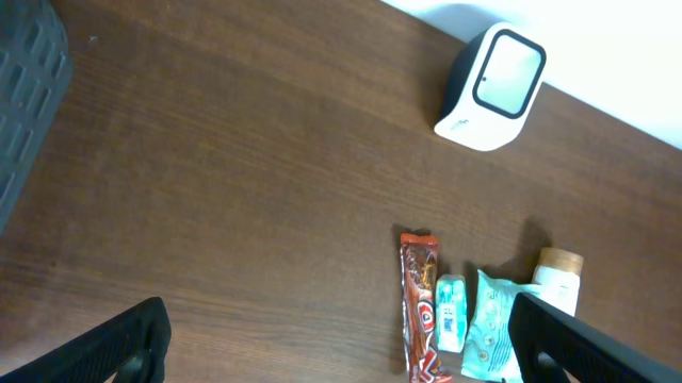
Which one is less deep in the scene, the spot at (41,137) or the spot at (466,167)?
The spot at (41,137).
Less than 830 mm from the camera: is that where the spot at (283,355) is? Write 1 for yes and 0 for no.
1
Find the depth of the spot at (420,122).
Approx. 440 mm.
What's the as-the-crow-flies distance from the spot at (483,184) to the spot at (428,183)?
Approx. 83 mm.
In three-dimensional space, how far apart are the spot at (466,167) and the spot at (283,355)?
Approx. 317 mm.
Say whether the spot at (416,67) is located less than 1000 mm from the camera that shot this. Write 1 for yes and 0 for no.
1
